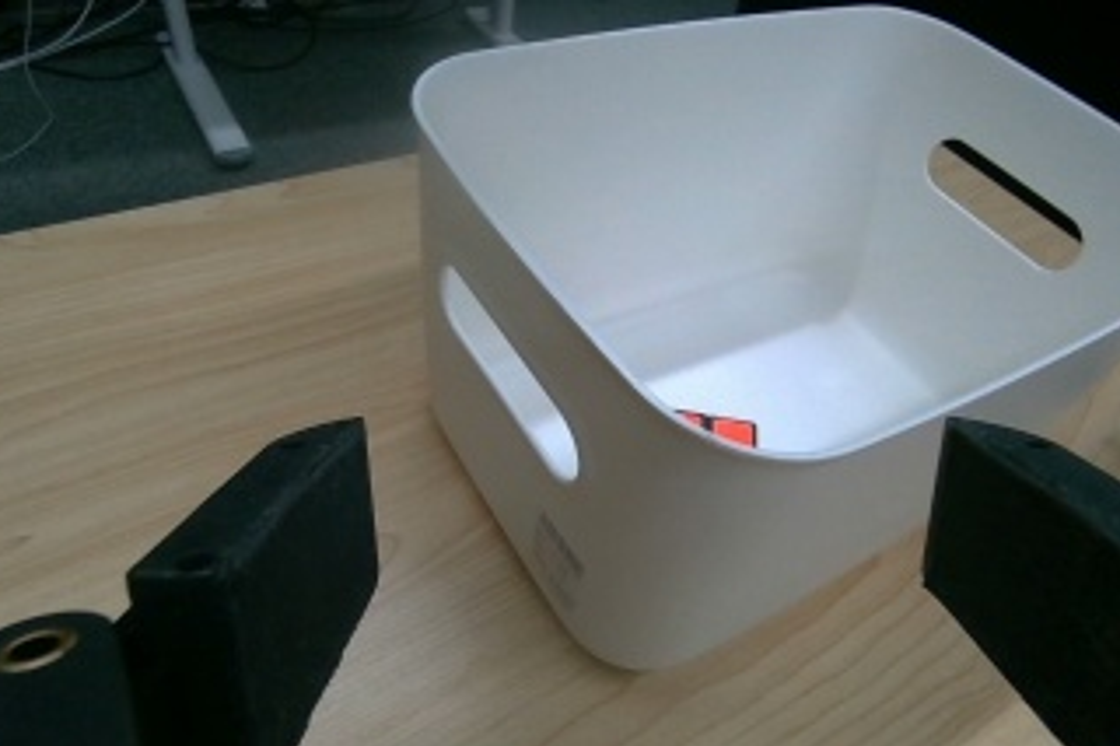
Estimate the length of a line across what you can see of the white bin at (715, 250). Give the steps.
Physical span ≈ 28.5 cm
Edges: (450, 437), (1029, 75)
Apparent span = √((1029 − 450)² + (437 − 75)²) = 683 px
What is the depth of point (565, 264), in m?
0.348
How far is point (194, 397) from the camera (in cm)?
32.6
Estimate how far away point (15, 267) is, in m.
0.355
